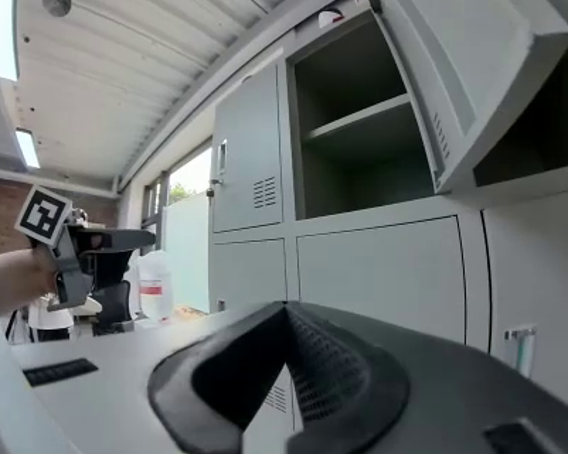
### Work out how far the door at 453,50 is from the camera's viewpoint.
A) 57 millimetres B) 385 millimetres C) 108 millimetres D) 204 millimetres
C

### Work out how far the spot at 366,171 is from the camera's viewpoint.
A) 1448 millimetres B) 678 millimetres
B

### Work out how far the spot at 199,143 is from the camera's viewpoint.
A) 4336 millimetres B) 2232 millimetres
B

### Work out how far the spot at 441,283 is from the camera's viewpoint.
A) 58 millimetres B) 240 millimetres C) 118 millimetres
B

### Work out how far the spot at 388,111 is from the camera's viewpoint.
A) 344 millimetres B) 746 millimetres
A

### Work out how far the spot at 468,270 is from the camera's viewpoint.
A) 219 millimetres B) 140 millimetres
A

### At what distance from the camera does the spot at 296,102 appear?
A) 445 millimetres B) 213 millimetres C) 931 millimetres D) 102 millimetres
A

